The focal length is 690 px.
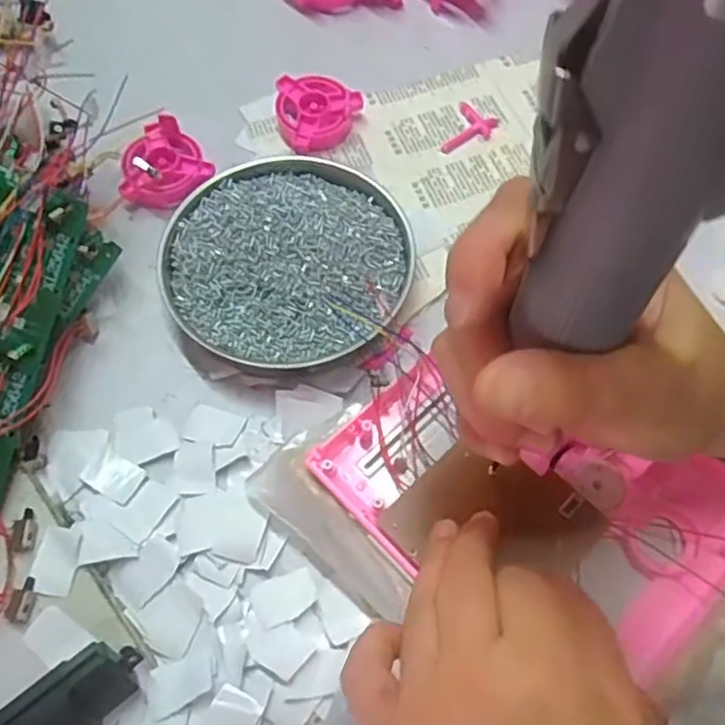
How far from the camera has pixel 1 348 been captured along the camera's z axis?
32.1cm

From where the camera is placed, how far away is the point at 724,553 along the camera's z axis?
0.298m

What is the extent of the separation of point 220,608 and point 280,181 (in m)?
0.236

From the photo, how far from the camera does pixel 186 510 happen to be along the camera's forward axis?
1.087 ft

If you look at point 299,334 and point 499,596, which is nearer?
point 499,596

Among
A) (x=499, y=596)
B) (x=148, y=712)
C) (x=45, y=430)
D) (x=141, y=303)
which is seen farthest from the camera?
(x=141, y=303)

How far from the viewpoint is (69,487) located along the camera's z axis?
336mm

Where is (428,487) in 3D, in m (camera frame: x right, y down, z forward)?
(0.030, 0.056, 0.307)

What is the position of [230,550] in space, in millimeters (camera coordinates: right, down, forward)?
(-63, 89, 324)

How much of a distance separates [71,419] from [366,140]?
0.245m

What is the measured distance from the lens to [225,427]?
0.355m

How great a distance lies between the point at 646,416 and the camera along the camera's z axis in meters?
0.200

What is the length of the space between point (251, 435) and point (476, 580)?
152mm

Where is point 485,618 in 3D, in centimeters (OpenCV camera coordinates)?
(4.1, 8.6, 22.9)

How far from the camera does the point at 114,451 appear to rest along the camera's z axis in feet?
1.134

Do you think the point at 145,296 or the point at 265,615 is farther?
the point at 145,296

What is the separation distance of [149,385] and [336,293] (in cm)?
11.2

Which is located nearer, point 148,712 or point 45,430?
point 148,712

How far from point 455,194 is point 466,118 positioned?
61mm

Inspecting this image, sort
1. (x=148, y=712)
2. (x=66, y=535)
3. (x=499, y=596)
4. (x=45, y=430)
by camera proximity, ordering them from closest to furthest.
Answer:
(x=499, y=596) < (x=148, y=712) < (x=66, y=535) < (x=45, y=430)

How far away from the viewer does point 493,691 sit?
210 millimetres

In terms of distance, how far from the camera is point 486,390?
0.187 meters

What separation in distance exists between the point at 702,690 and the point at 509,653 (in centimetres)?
12.4
